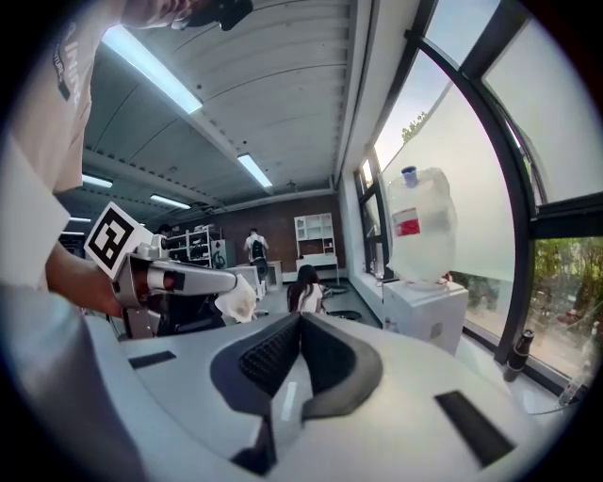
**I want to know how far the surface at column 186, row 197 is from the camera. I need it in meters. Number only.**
3.35

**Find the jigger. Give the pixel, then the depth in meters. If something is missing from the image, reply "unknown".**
unknown

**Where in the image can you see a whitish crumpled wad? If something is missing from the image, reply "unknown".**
column 236, row 299

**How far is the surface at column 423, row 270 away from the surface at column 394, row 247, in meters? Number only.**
0.16

